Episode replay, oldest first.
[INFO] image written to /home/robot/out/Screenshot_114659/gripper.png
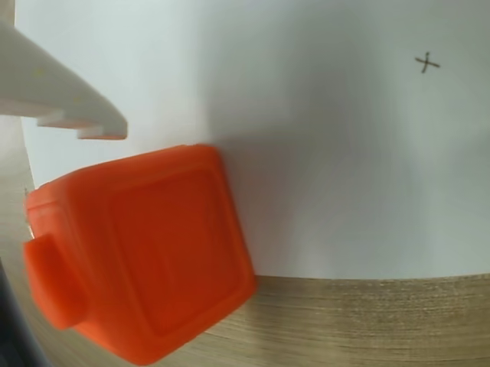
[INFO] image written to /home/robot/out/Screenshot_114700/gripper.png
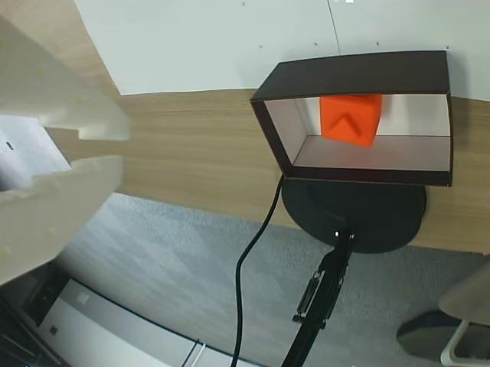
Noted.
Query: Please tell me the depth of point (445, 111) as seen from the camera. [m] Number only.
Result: 0.257
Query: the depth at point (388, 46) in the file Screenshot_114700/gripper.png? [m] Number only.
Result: 0.246
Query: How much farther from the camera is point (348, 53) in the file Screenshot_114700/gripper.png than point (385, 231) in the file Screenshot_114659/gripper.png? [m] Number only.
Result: 0.152
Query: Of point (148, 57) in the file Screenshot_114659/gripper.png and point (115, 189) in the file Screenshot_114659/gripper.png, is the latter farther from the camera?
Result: no
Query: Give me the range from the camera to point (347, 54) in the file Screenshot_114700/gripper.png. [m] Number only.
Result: 0.270
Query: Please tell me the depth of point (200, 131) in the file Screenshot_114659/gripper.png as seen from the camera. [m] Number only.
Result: 0.147
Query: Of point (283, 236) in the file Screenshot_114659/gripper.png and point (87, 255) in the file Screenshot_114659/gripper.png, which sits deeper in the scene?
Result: point (283, 236) in the file Screenshot_114659/gripper.png
